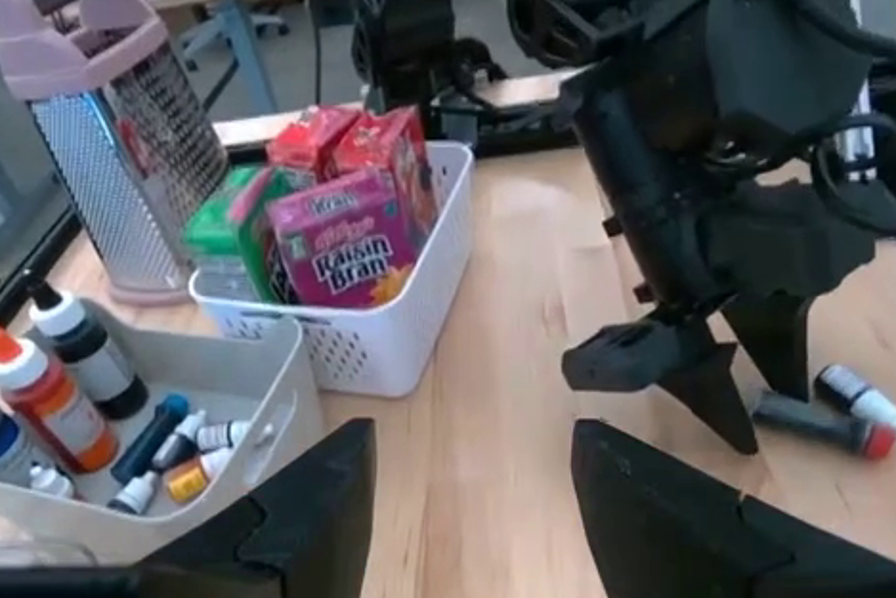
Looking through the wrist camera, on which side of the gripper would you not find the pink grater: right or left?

right

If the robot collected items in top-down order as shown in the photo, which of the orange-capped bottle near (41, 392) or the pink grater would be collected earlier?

the pink grater

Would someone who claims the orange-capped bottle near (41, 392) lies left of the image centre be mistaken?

no

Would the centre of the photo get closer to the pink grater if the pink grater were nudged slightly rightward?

yes

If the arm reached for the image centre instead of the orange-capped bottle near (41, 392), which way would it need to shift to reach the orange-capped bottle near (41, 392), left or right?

left

